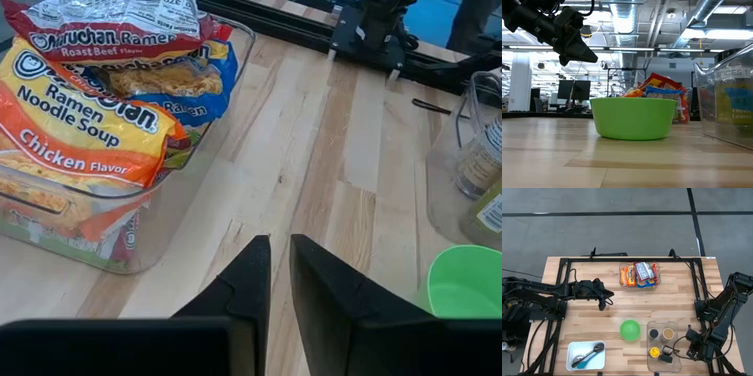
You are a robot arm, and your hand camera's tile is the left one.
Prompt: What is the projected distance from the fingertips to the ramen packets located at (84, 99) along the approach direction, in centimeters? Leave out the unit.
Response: 12.7

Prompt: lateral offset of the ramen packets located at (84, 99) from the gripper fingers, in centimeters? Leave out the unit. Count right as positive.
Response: -12.0

